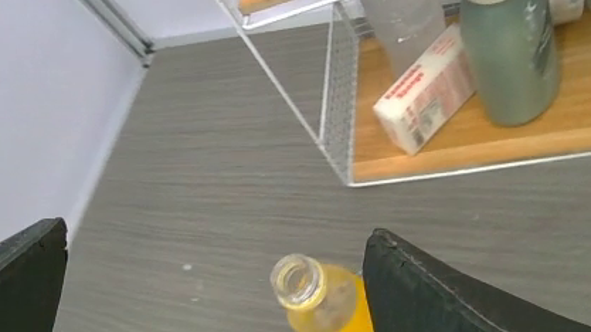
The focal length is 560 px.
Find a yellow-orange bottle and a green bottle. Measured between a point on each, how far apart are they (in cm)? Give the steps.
Yellow-orange bottle: pixel (322, 297), depth ≈ 31.1 cm
Green bottle: pixel (505, 16), depth ≈ 40.9 cm
Gap in the image plane ≈ 24.1 cm
Depth gap = 40.9 − 31.1 = 9.8 cm
Distance = √(gap in the image plane² + depth gap²) = √(24.1² + 9.8²) = 26.0 cm
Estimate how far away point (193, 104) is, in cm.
78.1
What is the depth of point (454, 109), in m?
0.532
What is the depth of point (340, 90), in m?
0.633
